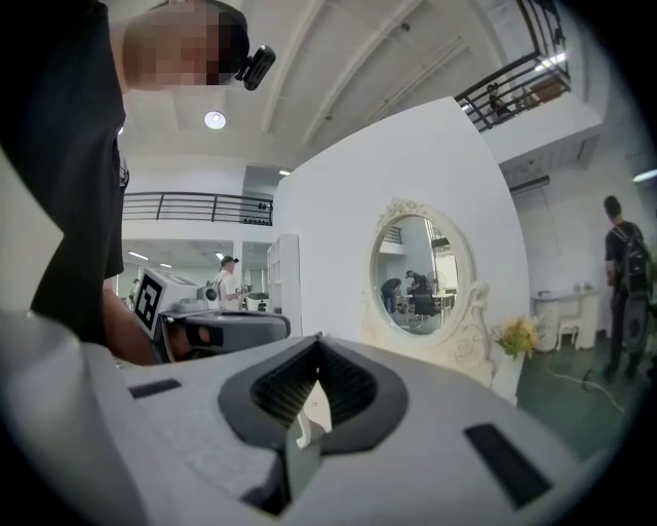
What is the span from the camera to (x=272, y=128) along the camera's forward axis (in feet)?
11.733

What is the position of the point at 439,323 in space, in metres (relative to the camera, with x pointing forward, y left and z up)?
(0.536, -0.476, -0.257)

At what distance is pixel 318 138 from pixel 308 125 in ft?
1.626

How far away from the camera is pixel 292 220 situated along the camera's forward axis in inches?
89.77

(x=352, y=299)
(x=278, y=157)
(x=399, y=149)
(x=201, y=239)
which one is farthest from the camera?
(x=278, y=157)

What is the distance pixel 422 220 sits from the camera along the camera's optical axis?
2.069ft

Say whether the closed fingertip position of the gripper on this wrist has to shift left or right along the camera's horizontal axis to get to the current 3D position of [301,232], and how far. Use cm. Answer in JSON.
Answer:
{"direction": "left", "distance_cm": 29.9}

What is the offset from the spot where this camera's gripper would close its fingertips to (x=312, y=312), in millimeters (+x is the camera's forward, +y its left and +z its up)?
(1492, 130, -492)

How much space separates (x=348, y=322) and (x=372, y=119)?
5.156m

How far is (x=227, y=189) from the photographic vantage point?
138.00 inches

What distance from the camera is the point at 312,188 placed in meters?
1.676

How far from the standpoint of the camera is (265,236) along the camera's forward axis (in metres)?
3.526

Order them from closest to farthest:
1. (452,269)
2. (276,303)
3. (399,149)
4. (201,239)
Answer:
(452,269) → (399,149) → (276,303) → (201,239)

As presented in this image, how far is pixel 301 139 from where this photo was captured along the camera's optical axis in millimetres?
4051

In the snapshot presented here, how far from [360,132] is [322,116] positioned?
12.250 ft

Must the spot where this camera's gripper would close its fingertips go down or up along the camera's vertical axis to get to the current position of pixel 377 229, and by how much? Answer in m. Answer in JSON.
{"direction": "up", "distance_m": 0.226}

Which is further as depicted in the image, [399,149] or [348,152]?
[348,152]

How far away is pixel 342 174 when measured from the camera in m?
1.182

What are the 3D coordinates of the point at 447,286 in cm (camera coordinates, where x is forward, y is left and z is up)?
(53.3, -49.4, -10.0)

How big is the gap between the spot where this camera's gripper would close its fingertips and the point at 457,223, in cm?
67.1

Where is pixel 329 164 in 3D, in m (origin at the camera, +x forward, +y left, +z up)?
(1.381, -0.035, 0.949)

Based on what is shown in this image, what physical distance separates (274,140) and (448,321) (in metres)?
5.527

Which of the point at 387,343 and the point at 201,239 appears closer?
the point at 387,343

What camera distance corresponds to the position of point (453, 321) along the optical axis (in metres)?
0.463

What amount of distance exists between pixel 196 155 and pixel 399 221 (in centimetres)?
535.3

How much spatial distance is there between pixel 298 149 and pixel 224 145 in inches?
86.91

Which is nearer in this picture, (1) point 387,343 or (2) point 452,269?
(2) point 452,269
